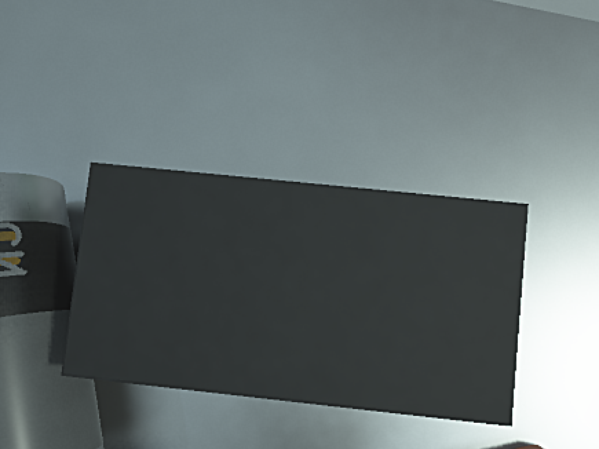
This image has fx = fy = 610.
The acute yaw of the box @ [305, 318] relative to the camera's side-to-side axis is 6°.
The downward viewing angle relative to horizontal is 81°.
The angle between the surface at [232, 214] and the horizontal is 0°.
